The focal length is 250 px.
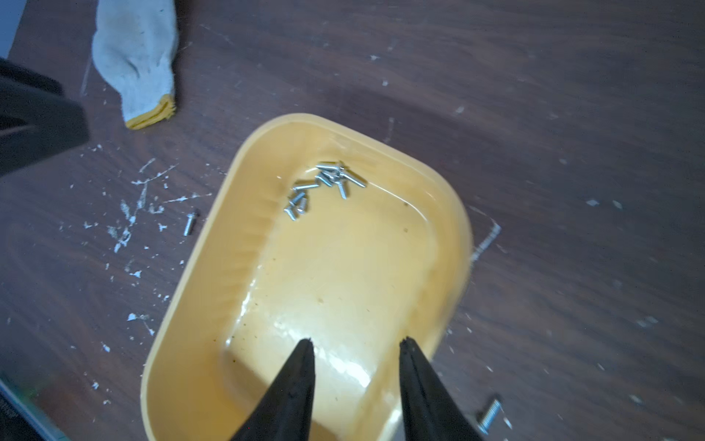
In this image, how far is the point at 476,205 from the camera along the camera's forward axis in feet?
0.630

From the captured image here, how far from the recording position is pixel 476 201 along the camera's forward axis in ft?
0.632

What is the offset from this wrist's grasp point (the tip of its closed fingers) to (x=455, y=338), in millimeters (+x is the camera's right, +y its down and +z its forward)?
(79, 36, 94)

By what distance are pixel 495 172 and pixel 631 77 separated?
10.7cm

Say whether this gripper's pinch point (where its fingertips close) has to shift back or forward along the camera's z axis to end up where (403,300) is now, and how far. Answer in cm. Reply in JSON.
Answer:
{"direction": "forward", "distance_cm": 10.5}

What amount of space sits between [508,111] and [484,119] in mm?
18

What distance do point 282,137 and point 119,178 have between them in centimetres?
24.0

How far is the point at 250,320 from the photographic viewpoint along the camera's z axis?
23.2cm

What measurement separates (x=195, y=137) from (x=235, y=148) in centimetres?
5.2

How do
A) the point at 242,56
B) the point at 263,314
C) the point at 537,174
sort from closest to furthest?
the point at 537,174 < the point at 263,314 < the point at 242,56

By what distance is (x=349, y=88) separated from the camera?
0.224 metres

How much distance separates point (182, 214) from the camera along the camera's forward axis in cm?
25.9

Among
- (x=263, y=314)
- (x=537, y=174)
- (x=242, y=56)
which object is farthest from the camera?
(x=242, y=56)

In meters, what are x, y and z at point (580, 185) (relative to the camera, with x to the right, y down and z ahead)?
(0.164, -0.021, 0.177)

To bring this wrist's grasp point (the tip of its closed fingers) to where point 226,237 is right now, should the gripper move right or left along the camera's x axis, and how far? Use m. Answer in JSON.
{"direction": "left", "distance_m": 0.098}

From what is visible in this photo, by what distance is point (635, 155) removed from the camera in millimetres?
171

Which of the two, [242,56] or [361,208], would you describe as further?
[242,56]

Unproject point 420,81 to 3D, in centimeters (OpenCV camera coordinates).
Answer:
(5.8, -10.6, 20.9)

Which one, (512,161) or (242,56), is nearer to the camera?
(512,161)

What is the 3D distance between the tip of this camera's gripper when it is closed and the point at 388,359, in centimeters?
12.1

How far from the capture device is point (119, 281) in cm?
27.4

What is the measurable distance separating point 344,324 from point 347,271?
41 mm

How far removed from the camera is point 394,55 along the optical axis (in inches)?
8.50

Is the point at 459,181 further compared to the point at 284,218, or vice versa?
the point at 284,218

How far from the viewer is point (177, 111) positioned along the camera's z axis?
0.880 feet

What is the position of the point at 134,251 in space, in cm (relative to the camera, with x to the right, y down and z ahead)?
(-23.9, 3.6, 27.2)

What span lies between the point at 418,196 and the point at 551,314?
0.398 ft
